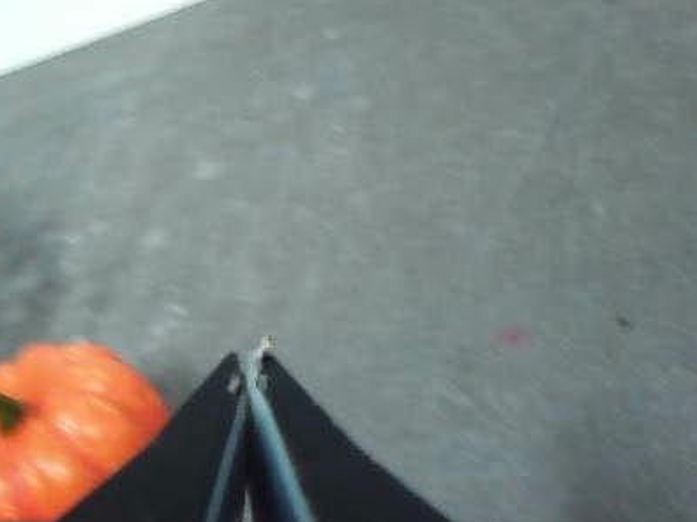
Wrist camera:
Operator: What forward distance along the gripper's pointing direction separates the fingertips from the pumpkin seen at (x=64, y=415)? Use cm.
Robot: 11.3 centimeters
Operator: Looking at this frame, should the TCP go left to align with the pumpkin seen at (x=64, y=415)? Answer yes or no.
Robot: yes
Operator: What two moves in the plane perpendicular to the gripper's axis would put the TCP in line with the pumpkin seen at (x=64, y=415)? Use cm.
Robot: left: 6.2 centimeters, then down: 8.8 centimeters
